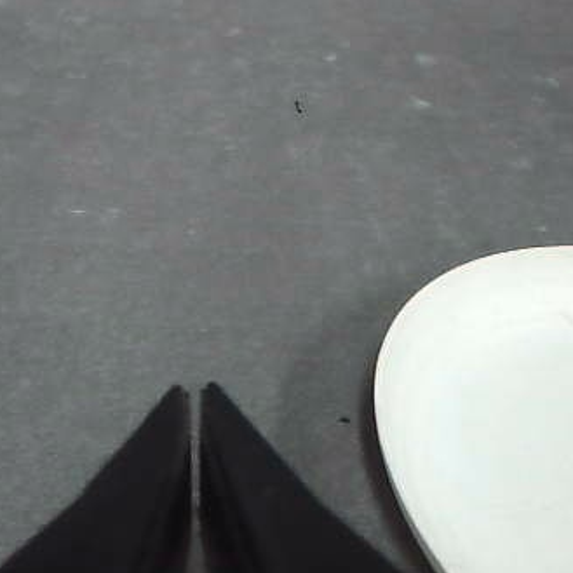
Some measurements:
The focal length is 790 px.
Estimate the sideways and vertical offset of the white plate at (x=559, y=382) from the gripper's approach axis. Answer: right: 13.4cm, down: 9.0cm
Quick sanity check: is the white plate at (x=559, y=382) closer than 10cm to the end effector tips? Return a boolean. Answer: false
